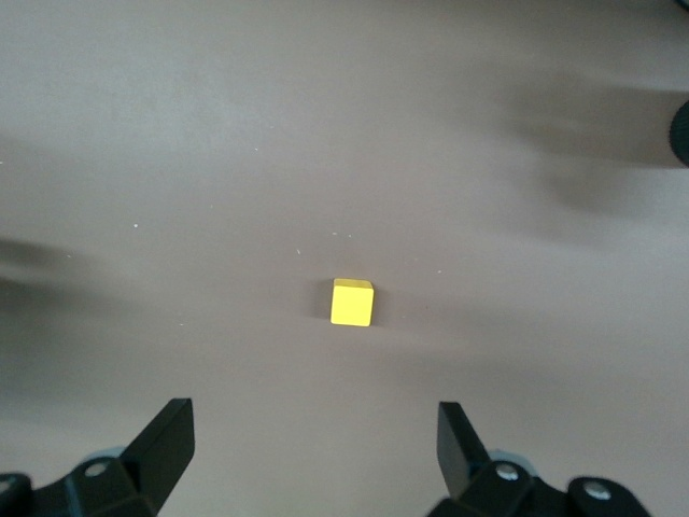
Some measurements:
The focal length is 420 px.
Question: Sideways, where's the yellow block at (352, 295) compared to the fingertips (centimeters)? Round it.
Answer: right: 2

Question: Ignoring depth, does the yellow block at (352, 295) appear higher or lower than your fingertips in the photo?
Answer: higher

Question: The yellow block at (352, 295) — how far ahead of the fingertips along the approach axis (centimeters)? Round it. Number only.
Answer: 36

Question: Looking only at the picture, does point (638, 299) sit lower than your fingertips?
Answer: no

